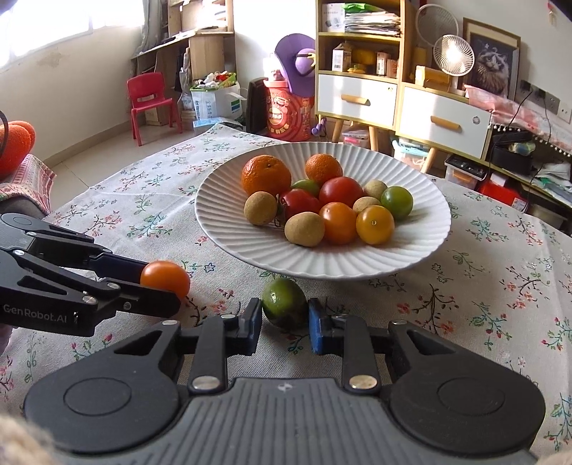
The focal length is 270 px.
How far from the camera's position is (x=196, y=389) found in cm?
5.2

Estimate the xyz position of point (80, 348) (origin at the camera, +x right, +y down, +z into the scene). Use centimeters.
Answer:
(-14.6, 7.6, 13.8)

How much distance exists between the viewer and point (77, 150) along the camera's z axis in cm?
164.3

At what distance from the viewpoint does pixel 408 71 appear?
825 millimetres

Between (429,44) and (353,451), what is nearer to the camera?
(353,451)

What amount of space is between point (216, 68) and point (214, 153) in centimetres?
158.1

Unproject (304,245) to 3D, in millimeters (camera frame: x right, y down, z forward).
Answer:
(14, 2, 186)

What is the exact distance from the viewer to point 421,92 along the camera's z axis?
0.784 m

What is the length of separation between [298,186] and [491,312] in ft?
0.635

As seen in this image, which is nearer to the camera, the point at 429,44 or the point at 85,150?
the point at 429,44

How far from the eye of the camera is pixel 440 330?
0.147m

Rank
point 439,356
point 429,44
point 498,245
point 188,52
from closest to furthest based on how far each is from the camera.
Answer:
point 439,356
point 498,245
point 429,44
point 188,52

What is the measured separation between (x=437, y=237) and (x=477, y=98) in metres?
0.965

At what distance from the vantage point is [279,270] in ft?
0.448

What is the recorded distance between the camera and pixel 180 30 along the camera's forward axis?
5.379 ft

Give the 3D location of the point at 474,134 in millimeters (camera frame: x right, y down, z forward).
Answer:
(715, -407, 742)

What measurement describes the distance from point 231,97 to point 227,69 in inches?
15.87

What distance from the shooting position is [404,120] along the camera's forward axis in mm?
899

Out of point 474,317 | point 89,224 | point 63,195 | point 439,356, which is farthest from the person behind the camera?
point 63,195

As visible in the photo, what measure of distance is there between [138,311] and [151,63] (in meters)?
2.436

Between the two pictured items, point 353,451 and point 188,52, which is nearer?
point 353,451

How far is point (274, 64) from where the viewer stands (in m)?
1.235

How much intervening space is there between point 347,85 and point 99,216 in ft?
3.456
